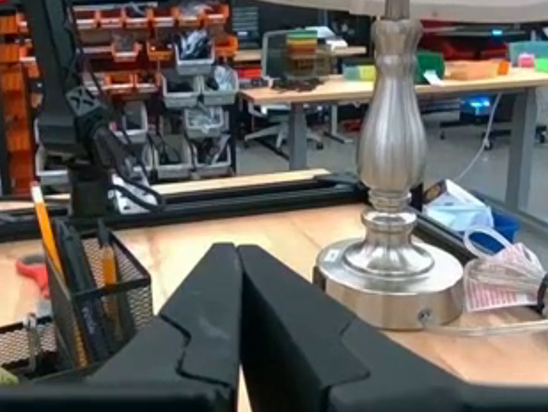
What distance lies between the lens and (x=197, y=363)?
0.062 m

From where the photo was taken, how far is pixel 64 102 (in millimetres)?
631

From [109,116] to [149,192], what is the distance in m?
0.116

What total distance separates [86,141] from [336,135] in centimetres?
402.3

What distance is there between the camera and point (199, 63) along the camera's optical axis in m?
2.172

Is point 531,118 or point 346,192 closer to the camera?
point 346,192

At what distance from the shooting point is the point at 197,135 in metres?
2.280

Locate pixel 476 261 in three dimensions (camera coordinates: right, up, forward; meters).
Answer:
(0.178, -0.049, 0.553)

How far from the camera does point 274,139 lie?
4174mm

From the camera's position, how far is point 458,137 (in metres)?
4.548

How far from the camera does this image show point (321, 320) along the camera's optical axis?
7.4 centimetres

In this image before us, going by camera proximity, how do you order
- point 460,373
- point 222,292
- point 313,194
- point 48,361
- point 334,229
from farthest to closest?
1. point 313,194
2. point 334,229
3. point 460,373
4. point 48,361
5. point 222,292

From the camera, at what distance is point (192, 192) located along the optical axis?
0.798m

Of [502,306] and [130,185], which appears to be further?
[130,185]

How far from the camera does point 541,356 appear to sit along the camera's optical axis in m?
0.472

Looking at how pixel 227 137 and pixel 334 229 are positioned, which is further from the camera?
pixel 227 137

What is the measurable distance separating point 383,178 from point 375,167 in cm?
1.1

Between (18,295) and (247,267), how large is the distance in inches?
20.24

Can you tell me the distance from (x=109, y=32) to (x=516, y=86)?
1.722 meters

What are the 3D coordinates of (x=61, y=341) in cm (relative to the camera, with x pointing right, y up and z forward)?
(-15.1, -9.6, 39.2)

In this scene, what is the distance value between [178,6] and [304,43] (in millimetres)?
780

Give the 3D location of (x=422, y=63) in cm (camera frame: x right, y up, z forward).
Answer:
(61.6, 60.7, 251.6)

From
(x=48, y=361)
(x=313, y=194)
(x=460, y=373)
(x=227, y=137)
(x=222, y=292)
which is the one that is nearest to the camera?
(x=222, y=292)
